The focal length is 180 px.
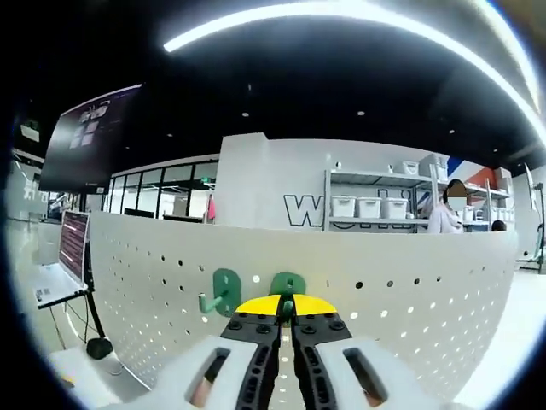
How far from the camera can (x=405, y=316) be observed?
0.341 feet

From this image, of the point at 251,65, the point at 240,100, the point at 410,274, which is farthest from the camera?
the point at 240,100

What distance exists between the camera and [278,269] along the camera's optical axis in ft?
0.412

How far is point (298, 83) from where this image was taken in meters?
1.764

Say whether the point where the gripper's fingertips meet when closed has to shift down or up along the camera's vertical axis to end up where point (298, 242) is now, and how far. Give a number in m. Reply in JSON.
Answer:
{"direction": "up", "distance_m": 0.033}

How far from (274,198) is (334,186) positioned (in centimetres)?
90.7

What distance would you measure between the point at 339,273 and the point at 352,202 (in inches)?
78.98

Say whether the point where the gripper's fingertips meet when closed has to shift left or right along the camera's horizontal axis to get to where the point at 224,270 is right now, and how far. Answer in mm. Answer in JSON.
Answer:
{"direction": "left", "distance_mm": 58}

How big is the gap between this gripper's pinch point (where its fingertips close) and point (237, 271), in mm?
48

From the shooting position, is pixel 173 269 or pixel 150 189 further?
pixel 150 189

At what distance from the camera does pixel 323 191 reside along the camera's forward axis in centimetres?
258.1

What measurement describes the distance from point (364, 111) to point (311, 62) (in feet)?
3.345

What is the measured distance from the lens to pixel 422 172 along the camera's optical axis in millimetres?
1975

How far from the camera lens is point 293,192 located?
2648 millimetres

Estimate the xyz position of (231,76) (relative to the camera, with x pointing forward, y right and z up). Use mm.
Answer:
(1658, -621, 1597)

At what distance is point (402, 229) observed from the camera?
223.0 centimetres

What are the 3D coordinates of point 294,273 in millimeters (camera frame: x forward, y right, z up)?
(122, 8, -45)

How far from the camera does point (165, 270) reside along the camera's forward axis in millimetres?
143

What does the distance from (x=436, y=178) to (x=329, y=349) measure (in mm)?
2687

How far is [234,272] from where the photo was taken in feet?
0.429

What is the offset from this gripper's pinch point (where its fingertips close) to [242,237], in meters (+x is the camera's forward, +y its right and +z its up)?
(0.005, -0.042, 0.035)

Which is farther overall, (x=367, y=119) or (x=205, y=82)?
(x=367, y=119)

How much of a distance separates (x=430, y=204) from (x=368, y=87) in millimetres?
1888

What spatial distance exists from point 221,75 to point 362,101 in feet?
5.854

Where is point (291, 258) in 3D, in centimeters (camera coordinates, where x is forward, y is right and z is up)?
(12.5, 0.6, -3.4)

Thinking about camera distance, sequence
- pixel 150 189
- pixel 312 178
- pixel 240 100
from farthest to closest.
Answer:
pixel 150 189, pixel 312 178, pixel 240 100

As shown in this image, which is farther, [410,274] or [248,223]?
[248,223]
